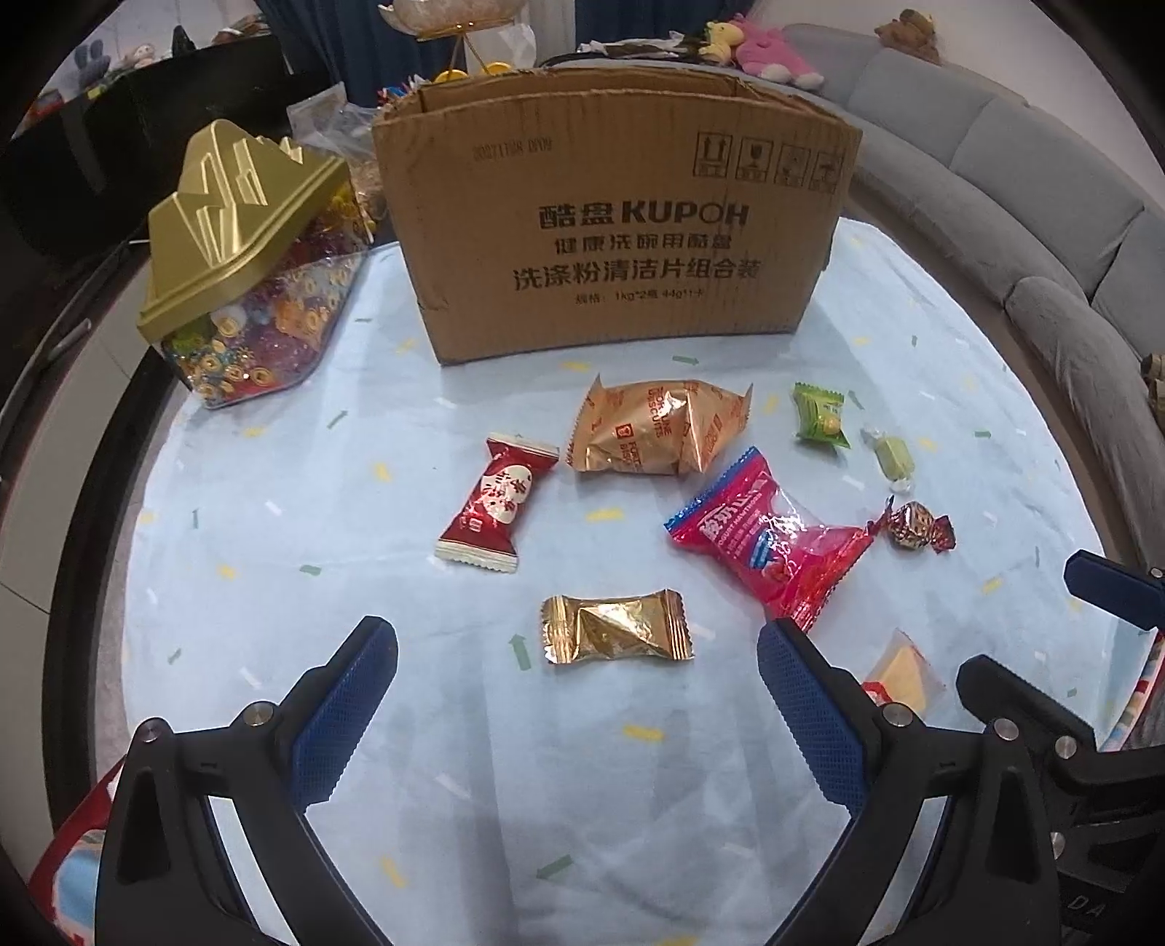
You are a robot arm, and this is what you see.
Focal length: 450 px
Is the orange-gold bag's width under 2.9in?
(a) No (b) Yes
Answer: (b)
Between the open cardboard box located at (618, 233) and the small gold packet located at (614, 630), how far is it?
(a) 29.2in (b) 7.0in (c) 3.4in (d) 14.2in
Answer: (b)
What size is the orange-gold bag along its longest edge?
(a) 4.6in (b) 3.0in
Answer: (b)
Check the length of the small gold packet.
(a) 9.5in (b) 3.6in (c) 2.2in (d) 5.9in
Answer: (c)
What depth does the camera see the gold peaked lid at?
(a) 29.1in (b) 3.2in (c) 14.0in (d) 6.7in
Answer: (d)
